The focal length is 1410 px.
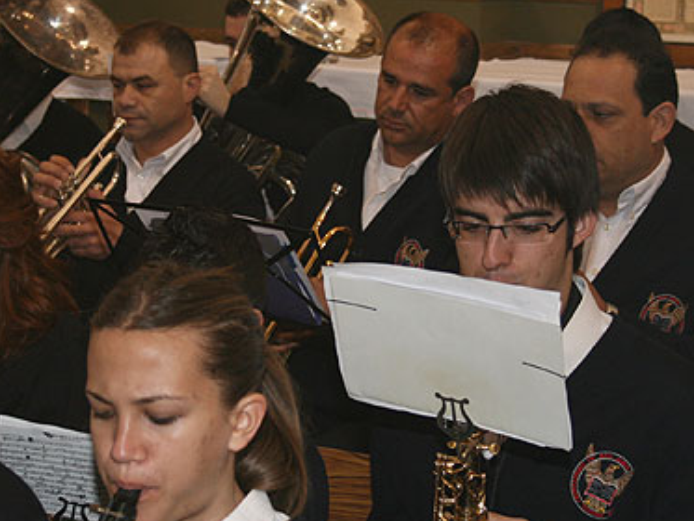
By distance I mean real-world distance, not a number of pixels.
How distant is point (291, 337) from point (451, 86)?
3.62 feet

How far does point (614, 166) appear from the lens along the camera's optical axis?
11.4ft

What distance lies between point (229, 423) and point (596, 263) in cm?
168

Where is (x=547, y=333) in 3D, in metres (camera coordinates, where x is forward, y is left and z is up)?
(1.91, -0.27, -0.10)

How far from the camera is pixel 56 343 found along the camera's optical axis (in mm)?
2957

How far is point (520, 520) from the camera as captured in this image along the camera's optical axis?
212 centimetres

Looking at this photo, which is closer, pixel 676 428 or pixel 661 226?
pixel 676 428

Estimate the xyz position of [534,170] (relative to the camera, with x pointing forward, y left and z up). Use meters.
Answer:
(2.33, -0.31, 0.15)

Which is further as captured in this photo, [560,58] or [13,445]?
[560,58]

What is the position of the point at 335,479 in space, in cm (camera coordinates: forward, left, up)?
(295, 2, -45)

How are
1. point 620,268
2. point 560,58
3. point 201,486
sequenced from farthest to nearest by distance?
1. point 560,58
2. point 620,268
3. point 201,486

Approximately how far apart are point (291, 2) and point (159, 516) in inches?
139

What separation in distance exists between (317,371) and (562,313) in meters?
1.46

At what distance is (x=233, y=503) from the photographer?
2.00m

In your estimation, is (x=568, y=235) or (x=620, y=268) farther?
(x=620, y=268)

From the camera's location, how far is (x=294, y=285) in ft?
10.5

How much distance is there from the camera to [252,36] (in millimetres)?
5019

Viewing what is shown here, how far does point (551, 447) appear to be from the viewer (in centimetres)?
216

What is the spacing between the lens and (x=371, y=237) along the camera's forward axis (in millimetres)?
4013

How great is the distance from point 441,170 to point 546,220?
0.68 feet

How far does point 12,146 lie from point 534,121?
9.70 ft

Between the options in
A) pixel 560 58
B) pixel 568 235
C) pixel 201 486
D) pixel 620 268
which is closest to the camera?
pixel 201 486

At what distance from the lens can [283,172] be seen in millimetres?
5336
